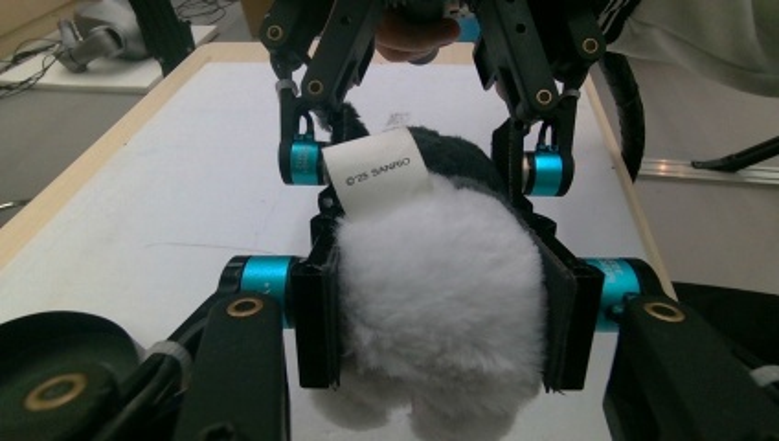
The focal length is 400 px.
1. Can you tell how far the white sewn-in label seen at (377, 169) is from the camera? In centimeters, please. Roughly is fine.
9cm.
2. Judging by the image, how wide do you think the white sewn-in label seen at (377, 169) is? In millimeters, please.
20mm.
